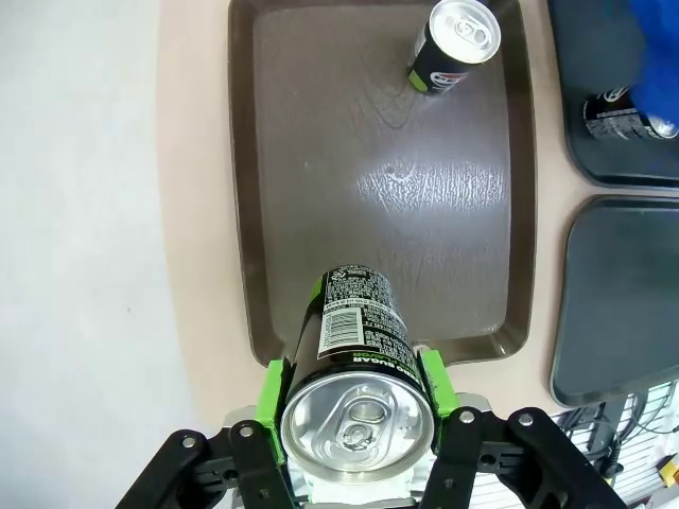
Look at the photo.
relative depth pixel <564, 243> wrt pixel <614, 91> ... 9 centimeters
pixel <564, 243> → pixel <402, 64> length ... 25 centimeters
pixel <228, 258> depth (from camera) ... 38 centimeters
